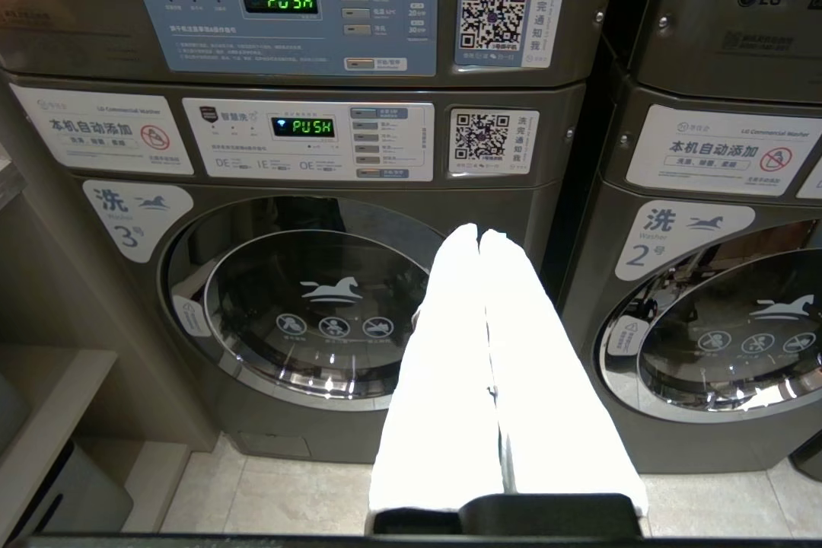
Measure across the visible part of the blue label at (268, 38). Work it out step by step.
Physical size ≈ 28.1 cm
Edge pixels: (157, 38), (435, 38)
Size in the image = 435 − 157 = 278 px
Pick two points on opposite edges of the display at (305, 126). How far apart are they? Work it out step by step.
Physical size ≈ 7.0 cm
Edge pixels: (272, 126), (333, 127)
Size in the image = √((333 − 272)² + (127 − 126)²) = 61 px
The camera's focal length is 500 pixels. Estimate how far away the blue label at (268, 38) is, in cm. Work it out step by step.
Distance from the camera = focal length × physical size ÷ size in the image = 500 × 28.1 ÷ 278 = 50.5 cm
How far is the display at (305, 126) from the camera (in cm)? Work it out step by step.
Distance from the camera = focal length × physical size ÷ size in the image = 500 × 7.0 ÷ 61 = 57.4 cm
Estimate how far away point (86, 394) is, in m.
0.92
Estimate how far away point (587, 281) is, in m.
0.78
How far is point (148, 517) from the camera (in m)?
1.13
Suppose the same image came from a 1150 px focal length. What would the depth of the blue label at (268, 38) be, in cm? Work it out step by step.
Distance from the camera = focal length × physical size ÷ size in the image = 1150 × 28.1 ÷ 278 = 116.2 cm
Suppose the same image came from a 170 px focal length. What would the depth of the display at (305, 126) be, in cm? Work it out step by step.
Distance from the camera = focal length × physical size ÷ size in the image = 170 × 7.0 ÷ 61 = 19.5 cm
